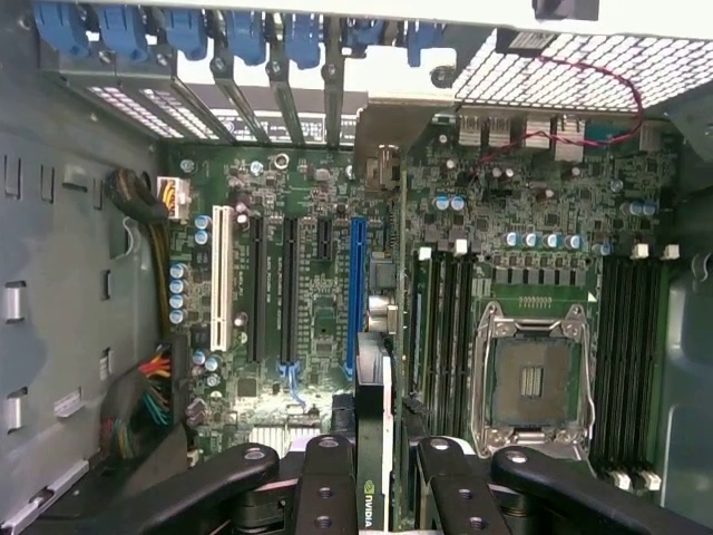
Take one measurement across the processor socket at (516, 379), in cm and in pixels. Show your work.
True span ≈ 7.7 cm
Edge pixels: (473, 379), (591, 381)
Span in the image = √((591 - 473)² + (381 - 379)²) = 118 px
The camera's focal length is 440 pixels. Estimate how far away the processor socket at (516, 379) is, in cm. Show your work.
Depth = focal length × true span / span in the image = 440 × 7.7 / 118 = 28.7 cm
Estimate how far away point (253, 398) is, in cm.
26.9
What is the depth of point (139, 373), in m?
0.218
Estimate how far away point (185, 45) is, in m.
0.146
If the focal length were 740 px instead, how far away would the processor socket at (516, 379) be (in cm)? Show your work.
Depth = focal length × true span / span in the image = 740 × 7.7 / 118 = 48.3 cm
